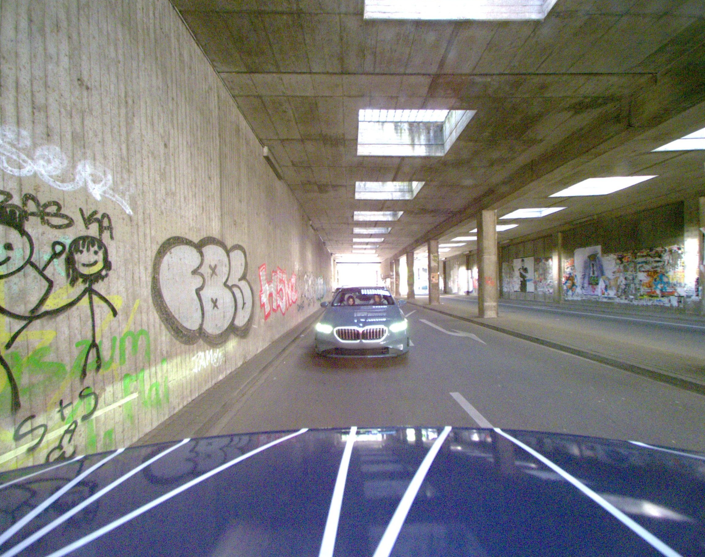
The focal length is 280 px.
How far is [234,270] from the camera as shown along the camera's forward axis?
5101mm

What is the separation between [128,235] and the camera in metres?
2.71

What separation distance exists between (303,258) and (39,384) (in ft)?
35.4

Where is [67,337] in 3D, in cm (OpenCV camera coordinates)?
(-213, 44, 208)

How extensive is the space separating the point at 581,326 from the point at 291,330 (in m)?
10.1

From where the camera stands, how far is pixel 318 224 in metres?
15.2

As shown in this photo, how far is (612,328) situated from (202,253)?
12053mm

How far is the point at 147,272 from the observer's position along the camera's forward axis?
116 inches

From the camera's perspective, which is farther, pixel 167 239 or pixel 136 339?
pixel 167 239

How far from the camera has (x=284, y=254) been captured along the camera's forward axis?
909cm

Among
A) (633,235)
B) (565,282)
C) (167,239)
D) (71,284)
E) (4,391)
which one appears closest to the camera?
(4,391)

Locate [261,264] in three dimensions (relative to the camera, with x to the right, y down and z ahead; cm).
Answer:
(-216, -32, 663)

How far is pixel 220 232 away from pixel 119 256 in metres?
1.95

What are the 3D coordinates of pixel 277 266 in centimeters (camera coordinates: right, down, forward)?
(-218, -33, 814)

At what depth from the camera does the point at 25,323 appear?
6.01 ft

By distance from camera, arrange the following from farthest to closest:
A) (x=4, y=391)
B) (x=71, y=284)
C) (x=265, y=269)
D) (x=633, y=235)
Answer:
(x=633, y=235) → (x=265, y=269) → (x=71, y=284) → (x=4, y=391)

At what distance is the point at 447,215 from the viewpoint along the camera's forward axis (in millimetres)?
13323

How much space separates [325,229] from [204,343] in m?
13.4

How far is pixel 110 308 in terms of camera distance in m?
2.48

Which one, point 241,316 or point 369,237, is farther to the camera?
point 369,237

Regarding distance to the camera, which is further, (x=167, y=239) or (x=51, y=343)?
(x=167, y=239)

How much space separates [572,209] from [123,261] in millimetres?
16536

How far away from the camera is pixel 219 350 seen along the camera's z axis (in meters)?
4.36
